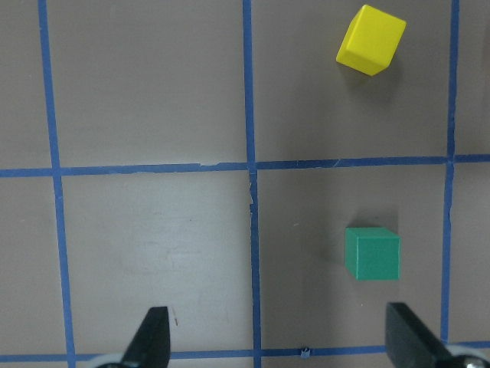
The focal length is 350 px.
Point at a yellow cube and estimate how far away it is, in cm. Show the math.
Pixel: (371, 40)
Edges: (347, 31), (395, 51)
Span in pixels = √((395 − 347)² + (51 − 31)²) = 52 px
Physical span ≈ 5.4 cm
Distance from the camera = focal length × physical span / span in pixels = 350 × 5.4 / 52 = 36.3 cm
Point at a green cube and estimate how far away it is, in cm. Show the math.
Pixel: (371, 247)
Edges: (345, 253), (400, 253)
Span in pixels = 400 − 345 = 55 px
Physical span ≈ 6.2 cm
Distance from the camera = focal length × physical span / span in pixels = 350 × 6.2 / 55 = 39.5 cm
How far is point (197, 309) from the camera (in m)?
0.453
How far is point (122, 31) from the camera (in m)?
0.418
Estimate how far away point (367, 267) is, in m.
0.395
